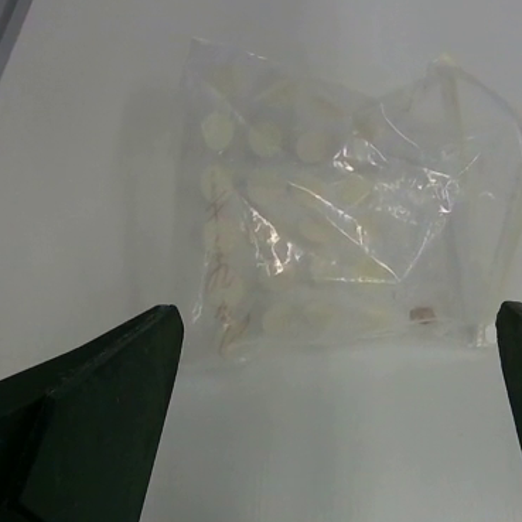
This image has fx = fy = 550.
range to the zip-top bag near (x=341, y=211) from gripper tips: 13.1 inches
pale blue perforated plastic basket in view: false
